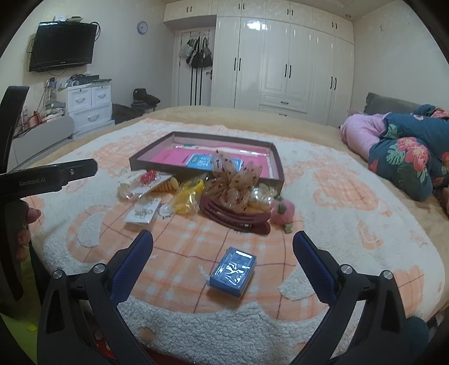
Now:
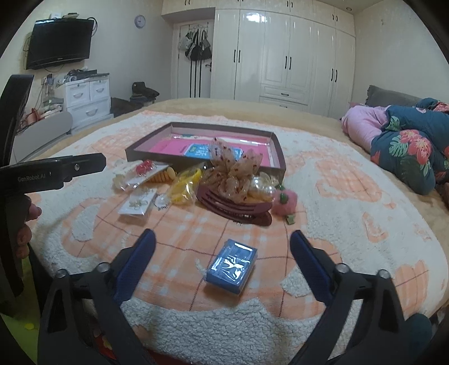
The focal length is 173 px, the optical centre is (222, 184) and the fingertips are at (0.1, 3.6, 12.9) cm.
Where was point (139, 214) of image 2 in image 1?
[144, 223]
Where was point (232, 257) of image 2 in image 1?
[233, 264]
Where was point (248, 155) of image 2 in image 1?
[249, 167]
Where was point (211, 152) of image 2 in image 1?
[213, 163]
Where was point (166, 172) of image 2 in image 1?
[169, 182]
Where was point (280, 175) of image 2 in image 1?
[279, 186]
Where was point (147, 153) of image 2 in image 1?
[150, 163]
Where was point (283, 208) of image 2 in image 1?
[281, 218]
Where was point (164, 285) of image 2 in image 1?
[170, 289]
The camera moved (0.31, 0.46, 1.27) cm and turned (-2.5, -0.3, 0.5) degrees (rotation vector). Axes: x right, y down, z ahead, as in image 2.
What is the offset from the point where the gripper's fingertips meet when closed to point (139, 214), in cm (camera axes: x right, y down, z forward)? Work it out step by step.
Same point in image 1: (144, 223)
Lens distortion: small
Without the rotation = (144, 223) rotated by (2.5, 0.3, -0.5) degrees = (146, 216)
Parallax in x = 146 − 139 = 7 px, too small to triangulate
Depth ≈ 18.5 cm
Right of the camera ≈ -9.8 cm
Down from the camera ≈ 3.5 cm
Offset = (right, down, depth) − fingertips = (-9.8, 3.5, 18.5) − (0.1, 3.6, 12.9) = (-9.9, -0.1, 5.6) cm
Would the fingertips close on that exact spot? no
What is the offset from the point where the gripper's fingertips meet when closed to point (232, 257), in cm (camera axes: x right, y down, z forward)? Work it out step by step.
Same point in image 1: (233, 264)
Lens distortion: small
Without the rotation = (233, 264) rotated by (2.5, 0.3, -0.5) degrees = (234, 255)
Parallax in x = 234 − 232 = 2 px, too small to triangulate
Depth ≈ 13.4 cm
Right of the camera ≈ 0.8 cm
Down from the camera ≈ 6.0 cm
Offset = (right, down, depth) − fingertips = (0.8, 6.0, 13.4) − (0.1, 3.6, 12.9) = (0.7, 2.4, 0.5) cm
Would the fingertips close on that exact spot? no
